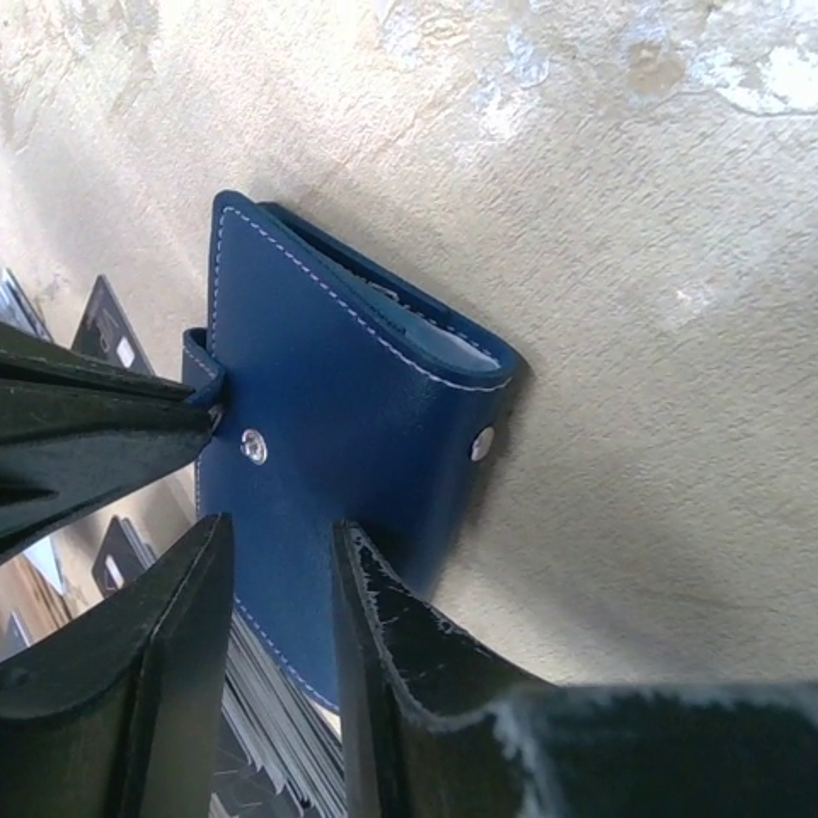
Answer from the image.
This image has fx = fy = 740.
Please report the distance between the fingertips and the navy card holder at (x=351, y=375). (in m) Approximately 0.037 m.
